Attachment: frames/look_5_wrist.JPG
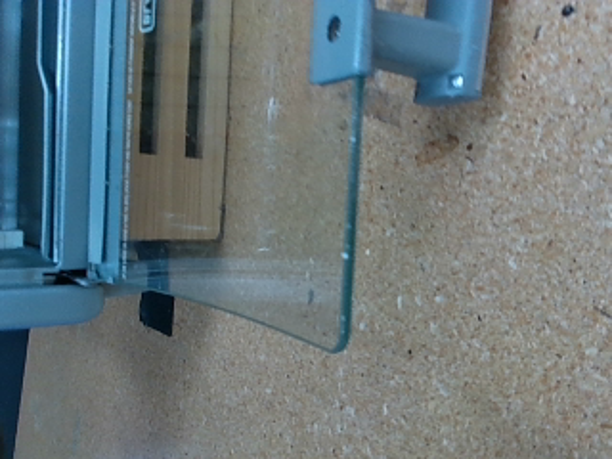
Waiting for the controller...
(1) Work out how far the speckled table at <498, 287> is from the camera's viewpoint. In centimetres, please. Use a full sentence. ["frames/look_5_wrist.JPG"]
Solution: The distance from the camera to the speckled table at <498, 287> is 18.7 centimetres.
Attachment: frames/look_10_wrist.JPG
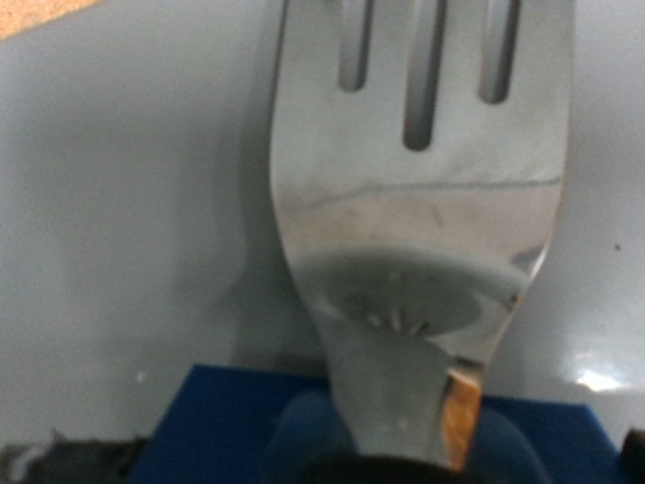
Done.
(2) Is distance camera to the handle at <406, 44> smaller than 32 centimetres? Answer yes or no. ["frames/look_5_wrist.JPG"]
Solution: yes
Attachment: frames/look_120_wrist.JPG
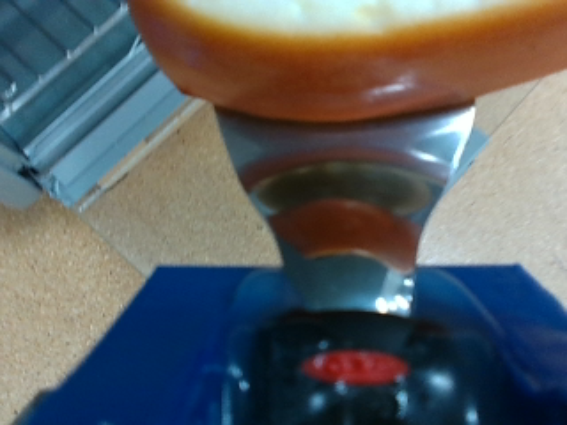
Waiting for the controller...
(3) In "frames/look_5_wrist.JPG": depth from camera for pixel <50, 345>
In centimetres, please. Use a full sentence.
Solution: Measured from the camera, pixel <50, 345> is 61.5 centimetres away.
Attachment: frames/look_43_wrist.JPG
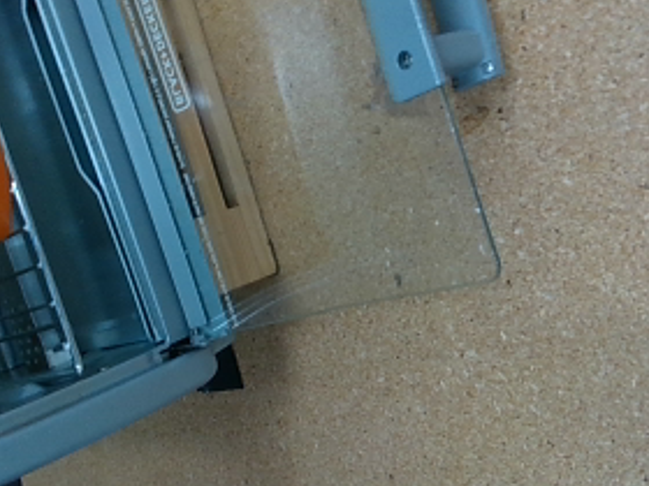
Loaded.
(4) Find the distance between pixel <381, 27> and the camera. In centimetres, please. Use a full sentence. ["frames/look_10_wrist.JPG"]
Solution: Measured from the camera, pixel <381, 27> is 9.3 centimetres away.
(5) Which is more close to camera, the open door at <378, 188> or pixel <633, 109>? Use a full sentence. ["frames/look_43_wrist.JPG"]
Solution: Looking at the open door at <378, 188> and pixel <633, 109>, what sits nearer the lens is pixel <633, 109>.
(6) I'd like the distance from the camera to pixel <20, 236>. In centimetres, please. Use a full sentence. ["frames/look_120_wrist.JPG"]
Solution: Looking through the camera, pixel <20, 236> is about 38.0 centimetres away.
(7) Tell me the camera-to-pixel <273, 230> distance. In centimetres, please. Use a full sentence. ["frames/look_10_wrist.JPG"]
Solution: From where the picture was taken, pixel <273, 230> is about 9.2 centimetres away.
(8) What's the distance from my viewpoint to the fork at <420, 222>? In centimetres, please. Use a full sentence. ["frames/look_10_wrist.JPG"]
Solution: From the lens, the fork at <420, 222> is about 8.7 centimetres away.
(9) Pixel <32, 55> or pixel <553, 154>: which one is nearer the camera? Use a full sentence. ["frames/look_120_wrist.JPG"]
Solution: Of pixel <32, 55> and pixel <553, 154>, the one in front from the camera's view is pixel <32, 55>.
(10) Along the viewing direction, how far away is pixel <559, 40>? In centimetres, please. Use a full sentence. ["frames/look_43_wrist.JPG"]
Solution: Pixel <559, 40> appears at a camera distance of 28.4 centimetres.
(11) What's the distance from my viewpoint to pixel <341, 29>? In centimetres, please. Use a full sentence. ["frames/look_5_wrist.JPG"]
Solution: Pixel <341, 29> has a depth from the camera of 15.5 centimetres.
